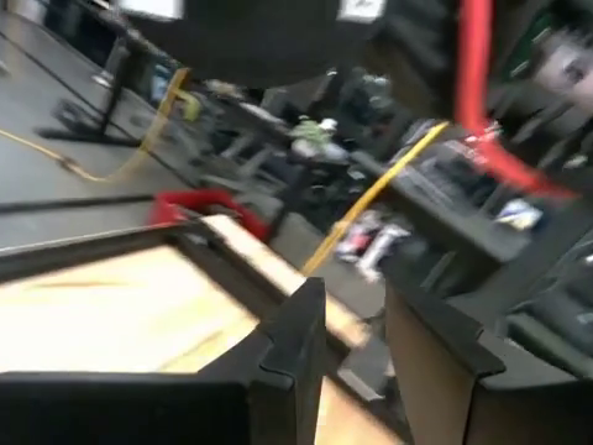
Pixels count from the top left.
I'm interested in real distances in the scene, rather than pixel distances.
distance the spot at pixel (473, 349) to the spot at pixel (224, 233) ... 0.6 m
the spot at pixel (152, 105) distance from lens ... 3.5 m
point-to-point distance the spot at pixel (344, 273)–the spot at pixel (106, 132) ... 1.9 m
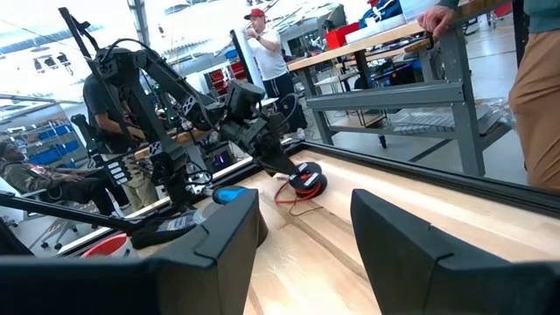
distance the spot at pixel (428, 297) to the spot at pixel (132, 109) ... 0.7 m
the spot at pixel (469, 157) distance from lens ... 1.3 m
point-to-point distance the spot at pixel (316, 96)–the spot at pixel (469, 157) ... 1.2 m
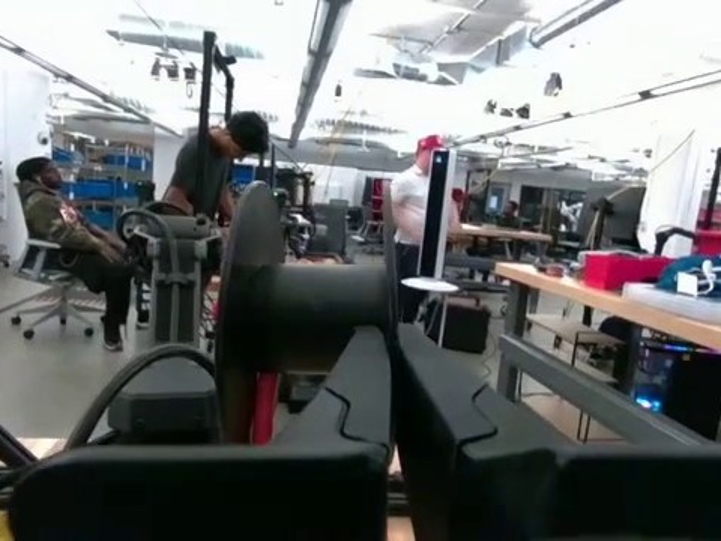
distance the spot at pixel (577, 296) to the spot at pixel (322, 161) ... 4.5 m
the spot at pixel (577, 296) distance from lens ... 1.6 m
point-to-point distance the spot at pixel (624, 304)–the spot at pixel (631, 206) ... 2.8 m
